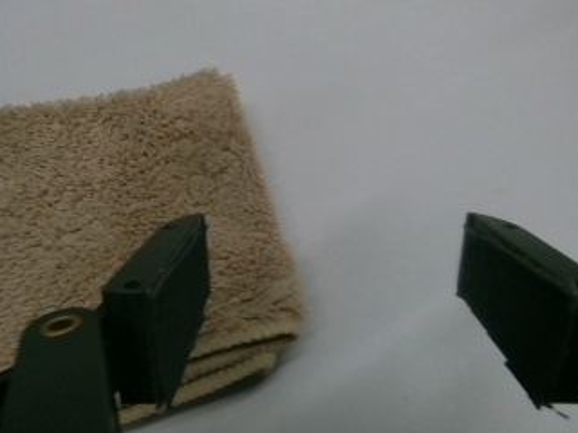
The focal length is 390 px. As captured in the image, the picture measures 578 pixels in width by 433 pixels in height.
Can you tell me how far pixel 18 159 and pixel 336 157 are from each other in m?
0.129

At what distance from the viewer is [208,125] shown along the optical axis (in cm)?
15.8

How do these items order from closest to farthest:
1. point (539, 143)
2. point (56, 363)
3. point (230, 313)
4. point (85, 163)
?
1. point (56, 363)
2. point (230, 313)
3. point (85, 163)
4. point (539, 143)

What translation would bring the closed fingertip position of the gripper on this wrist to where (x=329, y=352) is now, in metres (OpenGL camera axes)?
(0.003, -0.040, -0.024)

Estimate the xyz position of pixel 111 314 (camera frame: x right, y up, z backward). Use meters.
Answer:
(-0.030, -0.017, -0.067)

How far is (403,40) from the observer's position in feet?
0.713

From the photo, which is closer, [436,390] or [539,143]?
[436,390]

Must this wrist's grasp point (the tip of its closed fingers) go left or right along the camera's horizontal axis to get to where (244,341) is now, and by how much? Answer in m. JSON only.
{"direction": "left", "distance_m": 0.024}

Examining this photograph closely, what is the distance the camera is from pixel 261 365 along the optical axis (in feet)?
0.412

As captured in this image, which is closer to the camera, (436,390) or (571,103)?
(436,390)

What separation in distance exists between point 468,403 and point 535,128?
0.437 ft

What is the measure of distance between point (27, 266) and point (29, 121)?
6.4cm

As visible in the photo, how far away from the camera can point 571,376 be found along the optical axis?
0.069m

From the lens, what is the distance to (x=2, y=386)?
0.062 meters

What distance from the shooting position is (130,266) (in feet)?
0.244

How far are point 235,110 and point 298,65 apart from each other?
0.212 ft

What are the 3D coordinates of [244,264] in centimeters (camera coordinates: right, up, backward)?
(-1.5, -1.6, -13.2)

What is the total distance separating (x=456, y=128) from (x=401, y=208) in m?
0.055

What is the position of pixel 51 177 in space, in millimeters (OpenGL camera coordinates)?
(-90, 15, -148)

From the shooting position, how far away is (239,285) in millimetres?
128

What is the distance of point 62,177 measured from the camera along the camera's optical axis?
148 mm

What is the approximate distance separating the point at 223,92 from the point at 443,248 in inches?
4.36

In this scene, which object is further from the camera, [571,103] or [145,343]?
[571,103]

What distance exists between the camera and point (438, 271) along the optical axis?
0.498ft

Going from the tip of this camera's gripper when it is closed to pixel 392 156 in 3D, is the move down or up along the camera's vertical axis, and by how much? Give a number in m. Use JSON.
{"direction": "up", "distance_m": 0.035}

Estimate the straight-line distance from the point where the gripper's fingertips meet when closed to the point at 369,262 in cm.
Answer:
4.6

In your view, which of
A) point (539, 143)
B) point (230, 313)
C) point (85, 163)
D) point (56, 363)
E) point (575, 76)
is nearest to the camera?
point (56, 363)
